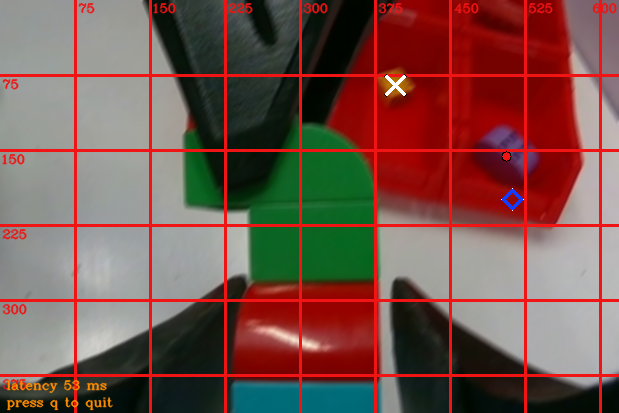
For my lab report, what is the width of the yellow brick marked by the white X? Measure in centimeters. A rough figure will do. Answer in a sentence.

It measures about 4 centimetres.

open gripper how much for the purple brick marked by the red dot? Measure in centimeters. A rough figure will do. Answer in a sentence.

I'd say 6 centimetres.

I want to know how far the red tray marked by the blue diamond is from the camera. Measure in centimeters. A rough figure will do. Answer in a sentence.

That's 46 centimetres.

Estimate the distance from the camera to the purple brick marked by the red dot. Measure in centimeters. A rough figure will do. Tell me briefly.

Maybe 49 centimetres.

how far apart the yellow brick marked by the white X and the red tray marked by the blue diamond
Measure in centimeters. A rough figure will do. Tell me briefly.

About 18 centimetres.

